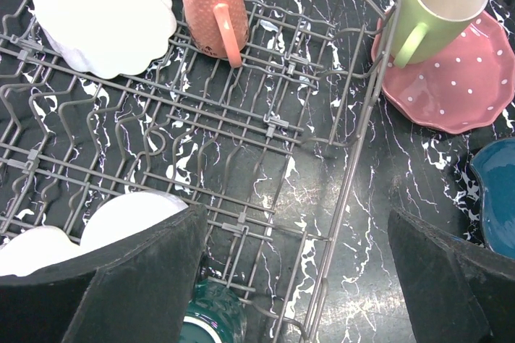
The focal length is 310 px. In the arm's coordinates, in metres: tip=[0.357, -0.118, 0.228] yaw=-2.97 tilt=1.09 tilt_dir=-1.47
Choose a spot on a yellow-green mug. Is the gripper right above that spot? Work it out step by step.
Yellow-green mug: at (433, 19)
Where the gripper would land: (275, 231)
Gap right in the picture ≈ 0.145 m
Gap up in the picture ≈ 0.199 m
Picture right, in the arm's axes = (cos(yaw), sin(yaw)) = (cos(-2.97), sin(-2.97)) = (-0.985, -0.171)
Picture up, in the arm's axes = (-sin(yaw), cos(yaw)) = (0.171, -0.985)
Move = gap right × picture right + gap up × picture up = 0.145 × (-0.985, -0.171) + 0.199 × (0.171, -0.985) = (-0.109, -0.221) m
New position = tip + move = (0.357, -0.118) + (-0.109, -0.221) = (0.248, -0.339) m
Distance to move = √((-0.109)² + (-0.221)²) = 0.246 m
Lined up (within 0.02 m)? 0.246 ≥ 0.02, so no
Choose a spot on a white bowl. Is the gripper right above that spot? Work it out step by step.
White bowl: at (133, 211)
Where the gripper would land: (275, 231)
Gap right in the picture ≈ -0.132 m
Gap up in the picture ≈ 0.015 m
Picture right, in the arm's axes = (cos(yaw), sin(yaw)) = (cos(-2.97), sin(-2.97)) = (-0.985, -0.171)
Picture up, in the arm's axes = (-sin(yaw), cos(yaw)) = (0.171, -0.985)
Move = gap right × picture right + gap up × picture up = -0.132 × (-0.985, -0.171) + 0.015 × (0.171, -0.985) = (0.133, 0.008) m
New position = tip + move = (0.357, -0.118) + (0.133, 0.008) = (0.490, -0.110) m
Distance to move = √(0.133² + 0.008²) = 0.133 m
Lined up (within 0.02 m)? 0.133 ≥ 0.02, so no
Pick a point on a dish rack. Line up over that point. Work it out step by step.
Dish rack: at (199, 129)
Where the gripper would land: (275, 231)
Gap right in the picture ≈ -0.090 m
Gap up in the picture ≈ 0.116 m
Picture right, in the arm's axes = (cos(yaw), sin(yaw)) = (cos(-2.97), sin(-2.97)) = (-0.985, -0.171)
Picture up, in the arm's axes = (-sin(yaw), cos(yaw)) = (0.171, -0.985)
Move = gap right × picture right + gap up × picture up = -0.090 × (-0.985, -0.171) + 0.116 × (0.171, -0.985) = (0.108, -0.099) m
New position = tip + move = (0.357, -0.118) + (0.108, -0.099) = (0.465, -0.217) m
Distance to move = √(0.108² + (-0.099)²) = 0.147 m
Lined up to begin with (within 0.02 m)? 0.147 ≥ 0.02, so no
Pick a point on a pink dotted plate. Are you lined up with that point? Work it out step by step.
Pink dotted plate: at (450, 92)
Where the gripper would land: (275, 231)
Gap right in the picture ≈ 0.221 m
Gap up in the picture ≈ 0.177 m
Picture right, in the arm's axes = (cos(yaw), sin(yaw)) = (cos(-2.97), sin(-2.97)) = (-0.985, -0.171)
Picture up, in the arm's axes = (-sin(yaw), cos(yaw)) = (0.171, -0.985)
Move = gap right × picture right + gap up × picture up = 0.221 × (-0.985, -0.171) + 0.177 × (0.171, -0.985) = (-0.187, -0.212) m
New position = tip + move = (0.357, -0.118) + (-0.187, -0.212) = (0.170, -0.330) m
Distance to move = √((-0.187)² + (-0.212)²) = 0.283 m
Lined up (within 0.02 m)? 0.283 ≥ 0.02, so no
